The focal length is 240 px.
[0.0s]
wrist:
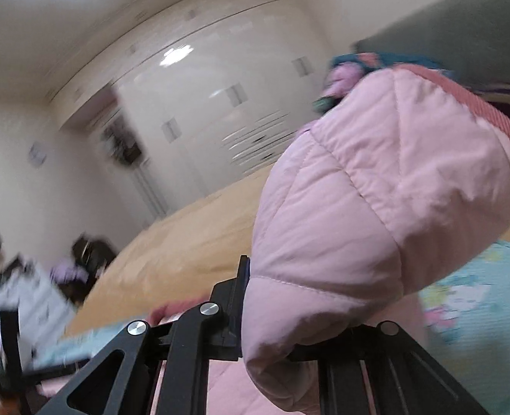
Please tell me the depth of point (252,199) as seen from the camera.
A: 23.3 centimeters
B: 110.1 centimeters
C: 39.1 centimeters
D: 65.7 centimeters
B
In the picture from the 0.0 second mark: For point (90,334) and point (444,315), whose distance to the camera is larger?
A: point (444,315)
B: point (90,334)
B
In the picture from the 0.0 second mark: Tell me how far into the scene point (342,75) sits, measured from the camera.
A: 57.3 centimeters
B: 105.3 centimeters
B
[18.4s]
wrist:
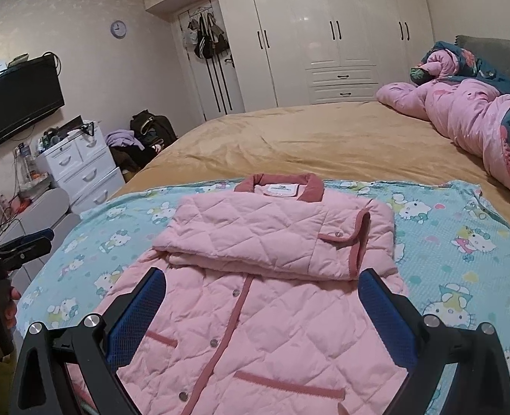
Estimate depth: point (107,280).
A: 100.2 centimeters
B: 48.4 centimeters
B
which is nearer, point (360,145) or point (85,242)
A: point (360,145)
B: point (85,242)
B
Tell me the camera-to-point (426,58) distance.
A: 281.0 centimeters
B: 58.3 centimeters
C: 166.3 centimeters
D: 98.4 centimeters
D
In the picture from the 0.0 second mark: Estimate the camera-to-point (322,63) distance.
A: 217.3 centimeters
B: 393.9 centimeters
A
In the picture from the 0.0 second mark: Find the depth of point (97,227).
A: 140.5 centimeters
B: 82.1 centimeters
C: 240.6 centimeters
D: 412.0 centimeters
C
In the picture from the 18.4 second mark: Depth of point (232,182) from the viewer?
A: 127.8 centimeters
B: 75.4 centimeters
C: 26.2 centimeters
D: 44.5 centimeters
B
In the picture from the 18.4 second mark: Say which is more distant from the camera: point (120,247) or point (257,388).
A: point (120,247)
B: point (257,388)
A
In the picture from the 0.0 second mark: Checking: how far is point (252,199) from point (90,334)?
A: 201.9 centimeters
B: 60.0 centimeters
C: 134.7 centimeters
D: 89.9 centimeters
D
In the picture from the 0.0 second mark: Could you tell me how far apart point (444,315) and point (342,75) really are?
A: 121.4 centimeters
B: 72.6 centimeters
A
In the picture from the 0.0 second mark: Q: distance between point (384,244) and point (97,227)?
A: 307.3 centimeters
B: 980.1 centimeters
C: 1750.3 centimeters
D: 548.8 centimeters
A
